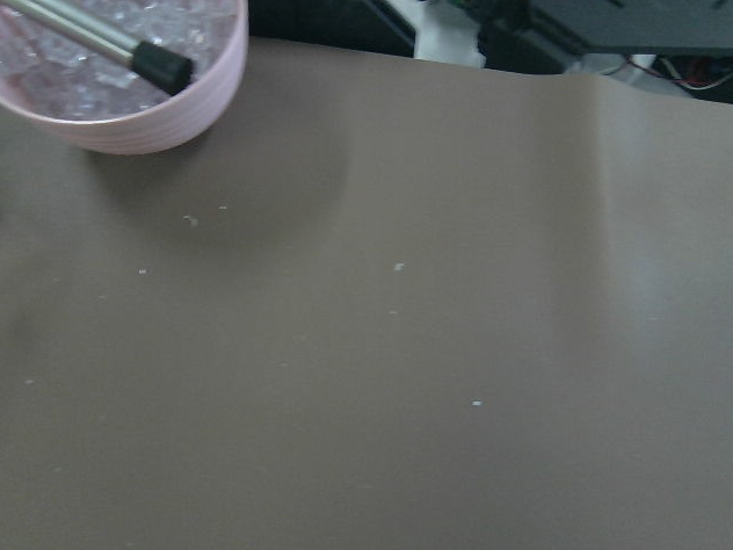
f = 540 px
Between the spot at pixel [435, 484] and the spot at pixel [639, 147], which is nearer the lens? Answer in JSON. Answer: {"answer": "spot at pixel [435, 484]"}
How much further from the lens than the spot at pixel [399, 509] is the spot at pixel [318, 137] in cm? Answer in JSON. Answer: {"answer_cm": 10.2}
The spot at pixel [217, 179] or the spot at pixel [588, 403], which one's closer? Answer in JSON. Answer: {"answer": "spot at pixel [588, 403]"}
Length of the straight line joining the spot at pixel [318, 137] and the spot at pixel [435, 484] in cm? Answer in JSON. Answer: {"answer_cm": 28.8}
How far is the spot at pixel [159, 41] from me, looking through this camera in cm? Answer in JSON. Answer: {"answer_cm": 41.0}
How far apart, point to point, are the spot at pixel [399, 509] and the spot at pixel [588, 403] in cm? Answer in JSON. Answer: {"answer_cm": 15.2}
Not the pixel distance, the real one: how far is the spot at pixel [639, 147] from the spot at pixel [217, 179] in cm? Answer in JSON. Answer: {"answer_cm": 35.4}
